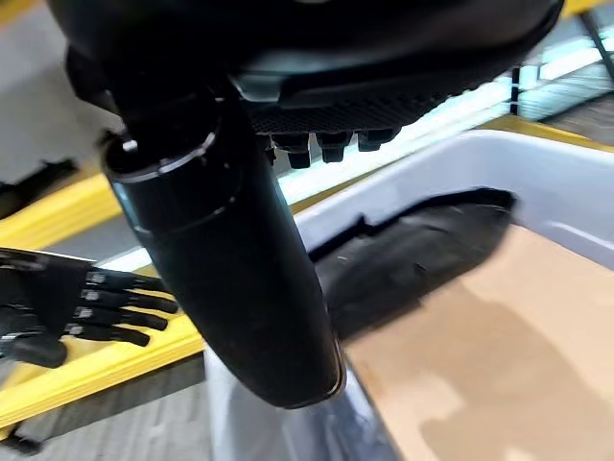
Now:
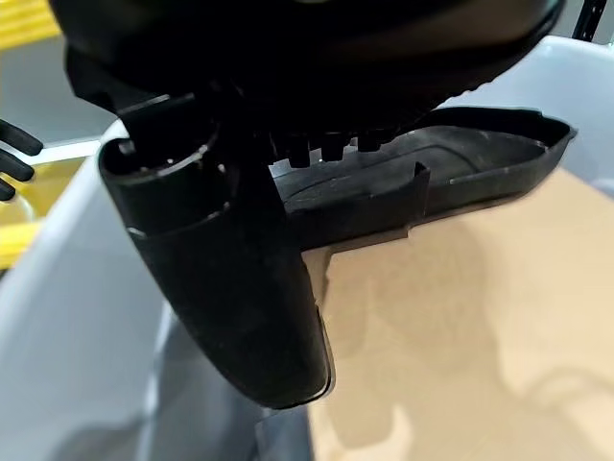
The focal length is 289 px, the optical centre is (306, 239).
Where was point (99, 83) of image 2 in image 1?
on the gripper
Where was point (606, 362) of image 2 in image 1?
[581, 394]
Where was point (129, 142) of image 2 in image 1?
on the gripper
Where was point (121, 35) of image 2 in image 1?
on the gripper
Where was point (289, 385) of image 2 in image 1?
on the gripper
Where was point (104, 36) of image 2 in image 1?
on the gripper
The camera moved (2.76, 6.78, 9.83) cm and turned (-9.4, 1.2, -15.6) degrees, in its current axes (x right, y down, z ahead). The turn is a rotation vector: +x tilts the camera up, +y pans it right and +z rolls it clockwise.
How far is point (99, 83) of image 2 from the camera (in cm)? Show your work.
Match in image 1: it moves with the camera, so can't triangulate
Depth: about 5.1 cm
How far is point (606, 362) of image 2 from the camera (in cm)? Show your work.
Match in image 1: (581, 394)
Lens distortion: too large to triangulate
Depth: about 11.8 cm
